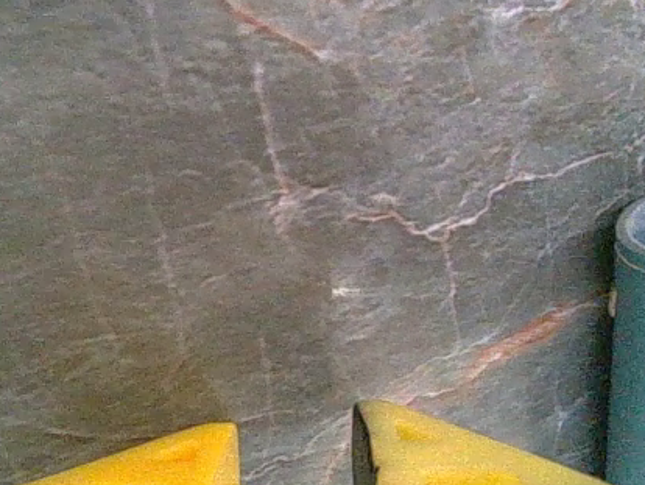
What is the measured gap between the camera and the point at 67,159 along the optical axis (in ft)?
0.224

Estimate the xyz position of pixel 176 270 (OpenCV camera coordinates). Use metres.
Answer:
(-0.019, 0.004, 0.080)

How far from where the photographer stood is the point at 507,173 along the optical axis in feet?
0.312

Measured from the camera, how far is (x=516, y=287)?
106 mm

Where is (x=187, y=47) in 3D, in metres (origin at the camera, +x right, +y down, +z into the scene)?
(-0.016, -0.022, 0.068)

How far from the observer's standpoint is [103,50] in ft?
0.213

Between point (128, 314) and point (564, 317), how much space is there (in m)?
0.078

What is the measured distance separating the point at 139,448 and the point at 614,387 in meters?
0.085

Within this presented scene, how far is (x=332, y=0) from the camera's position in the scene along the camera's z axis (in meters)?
0.073

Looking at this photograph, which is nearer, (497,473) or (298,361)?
(497,473)

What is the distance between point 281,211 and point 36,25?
0.122 feet

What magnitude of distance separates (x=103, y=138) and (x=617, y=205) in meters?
0.086

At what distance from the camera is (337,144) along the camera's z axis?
0.267 ft

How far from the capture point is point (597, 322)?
119 millimetres

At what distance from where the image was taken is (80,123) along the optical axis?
0.067m

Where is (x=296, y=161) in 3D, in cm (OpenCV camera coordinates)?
(-0.3, -1.1, 8.0)

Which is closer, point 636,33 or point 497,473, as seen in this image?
point 497,473

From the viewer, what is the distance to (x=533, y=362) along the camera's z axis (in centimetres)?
11.6

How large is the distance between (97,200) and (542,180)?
6.8 centimetres
